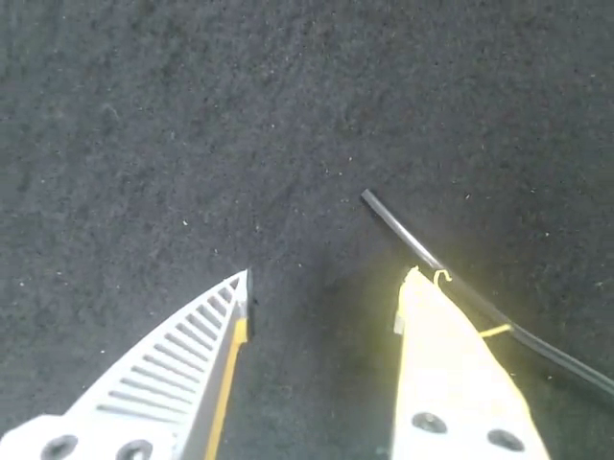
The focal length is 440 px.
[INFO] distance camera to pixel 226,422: 6.3 in
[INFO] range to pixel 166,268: 6.5 in
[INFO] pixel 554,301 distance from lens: 6.7 in
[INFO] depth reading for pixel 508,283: 6.7 in
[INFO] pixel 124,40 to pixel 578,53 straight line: 7.3 in
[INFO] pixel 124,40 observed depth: 6.8 in
